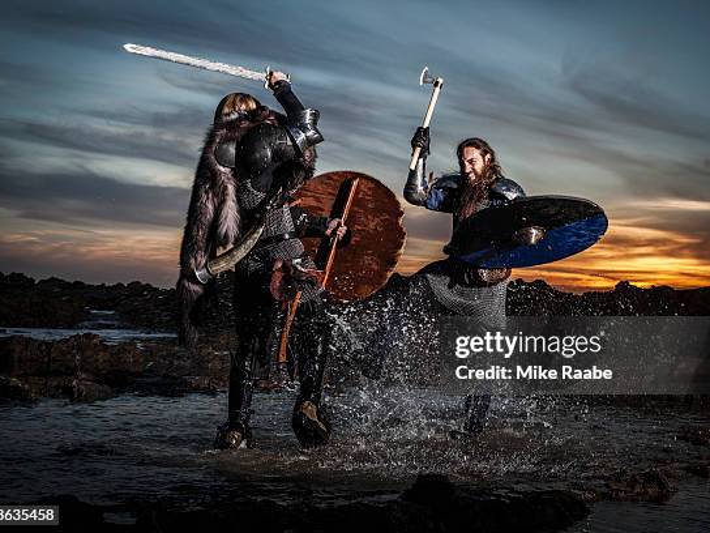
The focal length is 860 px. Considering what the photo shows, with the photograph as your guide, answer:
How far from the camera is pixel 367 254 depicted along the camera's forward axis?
6066 mm

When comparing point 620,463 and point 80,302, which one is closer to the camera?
point 620,463

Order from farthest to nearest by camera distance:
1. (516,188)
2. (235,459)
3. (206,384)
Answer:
(206,384) → (516,188) → (235,459)

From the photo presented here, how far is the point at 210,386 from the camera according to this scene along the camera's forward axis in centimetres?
869

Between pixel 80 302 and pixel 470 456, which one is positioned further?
pixel 80 302

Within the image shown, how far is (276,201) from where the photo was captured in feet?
17.9

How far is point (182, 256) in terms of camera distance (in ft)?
18.4

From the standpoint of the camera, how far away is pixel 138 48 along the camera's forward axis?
5525 millimetres

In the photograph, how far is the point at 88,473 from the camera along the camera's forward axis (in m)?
4.73

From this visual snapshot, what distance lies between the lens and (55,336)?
16448 millimetres

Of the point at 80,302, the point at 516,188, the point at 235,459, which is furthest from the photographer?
the point at 80,302

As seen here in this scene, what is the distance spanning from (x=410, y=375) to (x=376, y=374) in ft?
9.14

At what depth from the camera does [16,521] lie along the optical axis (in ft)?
11.7

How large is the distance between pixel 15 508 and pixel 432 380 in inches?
250

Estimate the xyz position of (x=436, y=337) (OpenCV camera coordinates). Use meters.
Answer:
(0.93, 0.81, 9.78)

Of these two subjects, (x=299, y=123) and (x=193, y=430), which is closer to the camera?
(x=299, y=123)

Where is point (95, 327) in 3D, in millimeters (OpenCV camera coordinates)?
(-6234, 1460, 20816)

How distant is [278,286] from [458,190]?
74.6 inches

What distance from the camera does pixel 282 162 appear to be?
5472 millimetres

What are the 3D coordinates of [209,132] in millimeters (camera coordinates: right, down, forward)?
(-935, -860, 5546)

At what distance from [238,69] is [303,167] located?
825 millimetres

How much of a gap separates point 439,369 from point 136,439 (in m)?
4.81

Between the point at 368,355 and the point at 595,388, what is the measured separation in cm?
358
